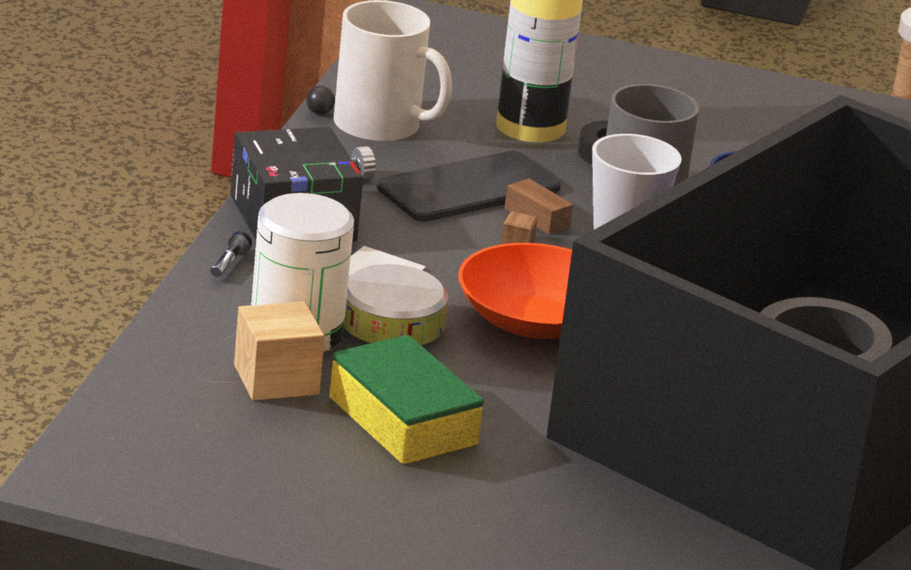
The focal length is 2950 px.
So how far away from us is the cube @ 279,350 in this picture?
Approx. 7.3 ft

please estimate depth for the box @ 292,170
Approx. 8.1 ft

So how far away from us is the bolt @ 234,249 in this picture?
Approx. 8.0 ft

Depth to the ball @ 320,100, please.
Approx. 8.8 ft

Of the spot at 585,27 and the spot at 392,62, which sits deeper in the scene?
The spot at 585,27

